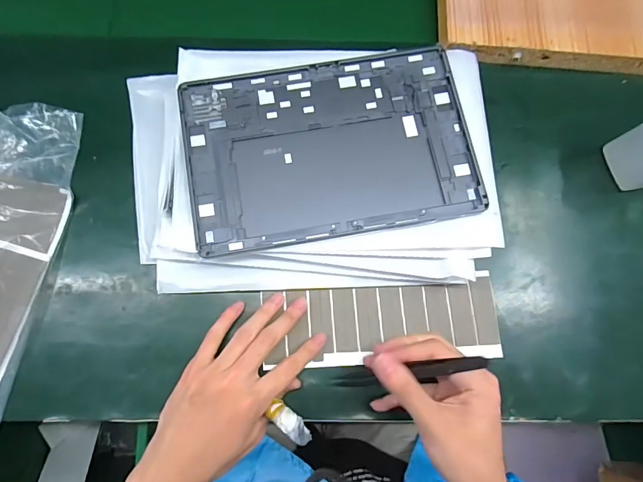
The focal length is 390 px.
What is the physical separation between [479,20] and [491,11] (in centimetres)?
1.9

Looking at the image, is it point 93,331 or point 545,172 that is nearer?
point 93,331

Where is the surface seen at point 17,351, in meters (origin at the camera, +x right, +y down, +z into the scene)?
(-0.270, 0.099, 0.332)

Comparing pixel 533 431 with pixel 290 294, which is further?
pixel 533 431

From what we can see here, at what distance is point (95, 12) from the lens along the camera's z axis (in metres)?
0.45

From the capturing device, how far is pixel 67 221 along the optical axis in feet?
1.19

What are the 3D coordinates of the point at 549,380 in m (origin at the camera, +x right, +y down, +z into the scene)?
(0.208, 0.128, 0.375)

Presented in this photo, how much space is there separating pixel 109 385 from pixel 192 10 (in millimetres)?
464

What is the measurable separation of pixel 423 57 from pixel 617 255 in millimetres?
275

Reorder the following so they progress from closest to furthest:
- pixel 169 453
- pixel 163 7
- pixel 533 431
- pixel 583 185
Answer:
pixel 169 453, pixel 583 185, pixel 163 7, pixel 533 431

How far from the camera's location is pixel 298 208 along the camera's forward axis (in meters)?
0.35

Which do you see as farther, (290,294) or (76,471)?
(76,471)

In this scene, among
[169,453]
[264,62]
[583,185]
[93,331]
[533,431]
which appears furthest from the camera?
[533,431]

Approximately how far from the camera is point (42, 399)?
32.5 cm

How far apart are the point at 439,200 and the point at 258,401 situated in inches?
8.93

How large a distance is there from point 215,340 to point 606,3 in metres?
0.55

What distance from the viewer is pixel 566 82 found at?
1.488ft

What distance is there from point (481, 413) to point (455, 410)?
0.02m

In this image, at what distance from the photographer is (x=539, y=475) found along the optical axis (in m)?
0.96

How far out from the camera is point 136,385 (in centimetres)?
34.0

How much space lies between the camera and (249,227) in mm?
340

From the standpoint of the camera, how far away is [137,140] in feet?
1.25

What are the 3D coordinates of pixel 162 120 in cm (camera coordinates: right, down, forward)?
(-15.9, -12.0, 38.1)
